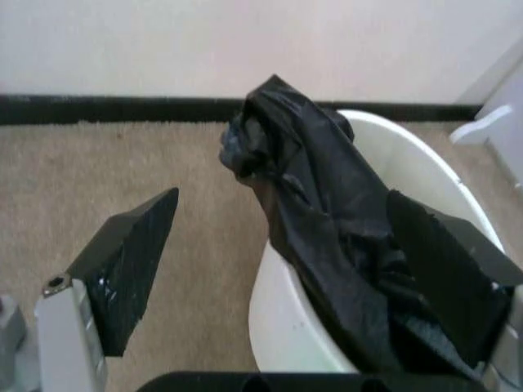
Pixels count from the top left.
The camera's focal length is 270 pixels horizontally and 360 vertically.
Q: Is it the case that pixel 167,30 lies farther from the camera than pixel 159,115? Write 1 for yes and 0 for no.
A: 0
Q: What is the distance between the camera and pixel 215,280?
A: 483 millimeters
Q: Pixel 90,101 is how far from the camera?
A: 528 millimeters
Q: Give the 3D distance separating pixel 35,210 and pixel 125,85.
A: 236 millimeters
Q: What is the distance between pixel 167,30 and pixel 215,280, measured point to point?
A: 355 millimeters
